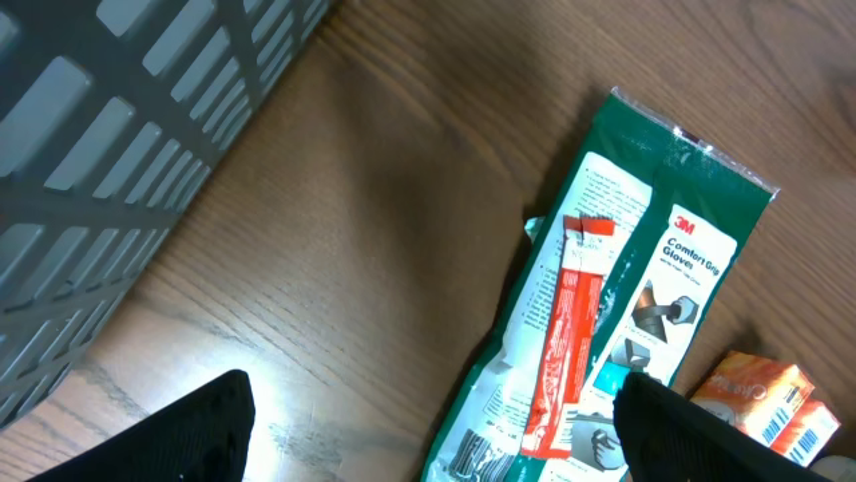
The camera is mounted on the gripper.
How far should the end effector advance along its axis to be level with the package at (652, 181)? ~7.6 in.
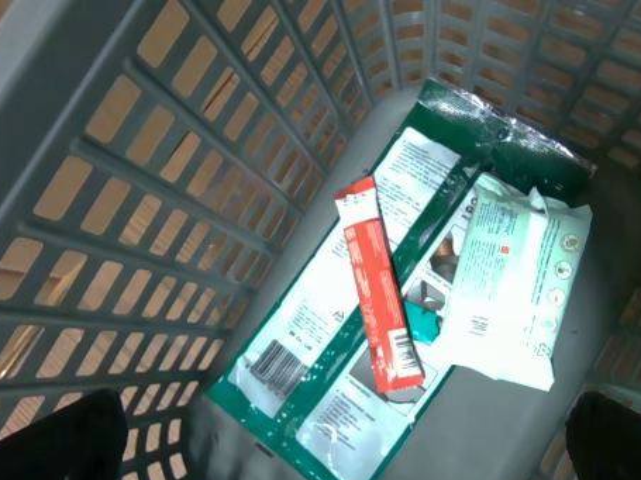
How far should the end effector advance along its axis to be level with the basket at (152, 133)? ~5.2 in.
